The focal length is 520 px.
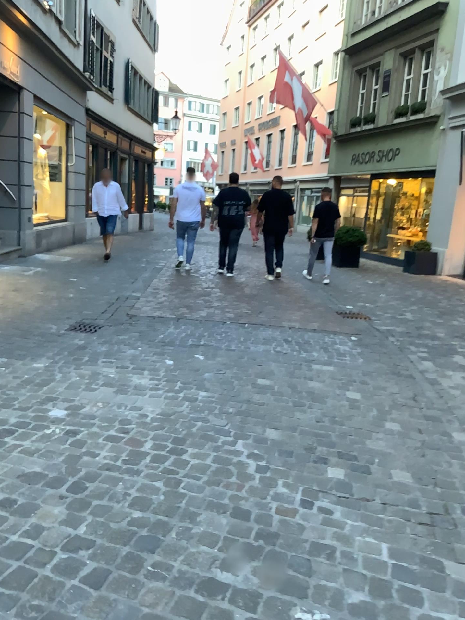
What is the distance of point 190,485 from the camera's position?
2.28 meters

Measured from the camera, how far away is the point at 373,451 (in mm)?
2796

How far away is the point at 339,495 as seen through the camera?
2322 mm

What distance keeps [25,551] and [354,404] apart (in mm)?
2247

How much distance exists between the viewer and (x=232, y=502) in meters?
2.18

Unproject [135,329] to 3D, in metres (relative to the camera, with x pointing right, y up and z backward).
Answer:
(-0.90, -0.18, -4.81)

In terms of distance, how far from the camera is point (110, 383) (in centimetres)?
344

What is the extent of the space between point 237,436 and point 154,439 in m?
0.44

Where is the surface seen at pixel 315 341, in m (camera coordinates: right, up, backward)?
(0.78, -0.30, -4.91)

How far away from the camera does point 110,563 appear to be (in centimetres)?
177

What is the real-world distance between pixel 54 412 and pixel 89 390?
0.38 m

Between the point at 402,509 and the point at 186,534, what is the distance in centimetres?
96

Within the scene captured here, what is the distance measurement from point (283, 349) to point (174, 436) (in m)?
2.02

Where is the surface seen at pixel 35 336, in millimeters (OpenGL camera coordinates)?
(-1668, -230, -4414)

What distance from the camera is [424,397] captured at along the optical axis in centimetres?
375

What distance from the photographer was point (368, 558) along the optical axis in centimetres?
192

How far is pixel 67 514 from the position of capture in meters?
2.00

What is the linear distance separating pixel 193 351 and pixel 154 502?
219 cm
